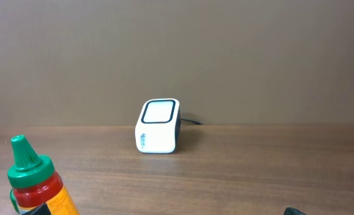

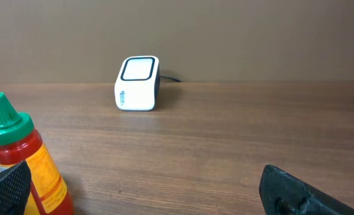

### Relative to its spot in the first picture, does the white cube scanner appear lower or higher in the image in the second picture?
Higher

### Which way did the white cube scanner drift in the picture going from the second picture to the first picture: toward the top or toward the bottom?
Toward the bottom

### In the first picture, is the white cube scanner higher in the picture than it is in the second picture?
No

